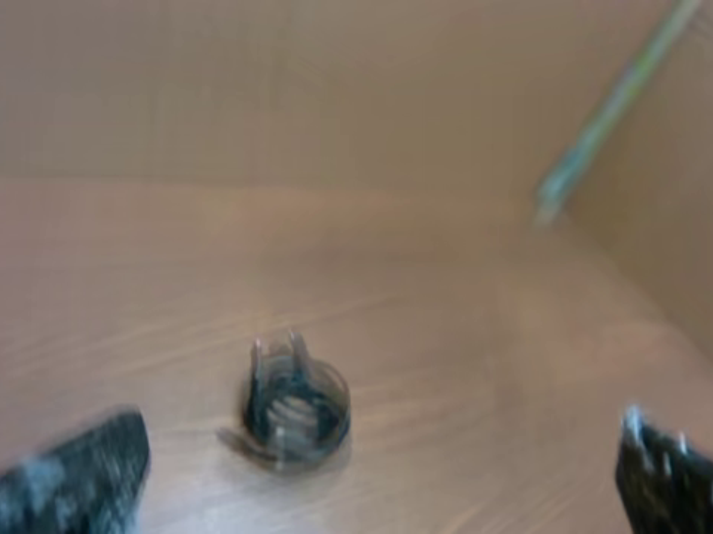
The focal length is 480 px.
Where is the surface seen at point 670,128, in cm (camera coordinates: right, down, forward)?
(61.1, -27.0, 89.4)

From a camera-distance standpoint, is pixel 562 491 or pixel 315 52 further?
pixel 315 52

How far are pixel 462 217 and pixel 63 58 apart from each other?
0.672 meters

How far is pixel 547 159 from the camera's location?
1.025 m

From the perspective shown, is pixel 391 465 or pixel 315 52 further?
pixel 315 52

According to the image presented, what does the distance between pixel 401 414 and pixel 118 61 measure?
51.3 centimetres

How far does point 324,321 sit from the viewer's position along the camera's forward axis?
2.001 ft

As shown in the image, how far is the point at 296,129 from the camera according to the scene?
719mm

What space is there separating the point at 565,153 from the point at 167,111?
81.7 centimetres

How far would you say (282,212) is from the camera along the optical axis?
74.4 cm

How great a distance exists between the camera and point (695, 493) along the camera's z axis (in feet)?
0.223

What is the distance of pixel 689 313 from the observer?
0.879m

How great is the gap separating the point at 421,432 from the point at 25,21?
0.592 meters

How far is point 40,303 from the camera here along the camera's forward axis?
49.7 cm

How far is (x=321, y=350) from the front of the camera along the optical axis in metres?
0.571

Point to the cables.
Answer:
(294,408)

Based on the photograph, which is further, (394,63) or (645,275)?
(645,275)

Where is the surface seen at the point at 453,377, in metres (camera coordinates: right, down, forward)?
(0.126, 0.142, 0.613)

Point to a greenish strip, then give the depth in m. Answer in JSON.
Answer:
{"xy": [609, 110], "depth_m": 0.988}
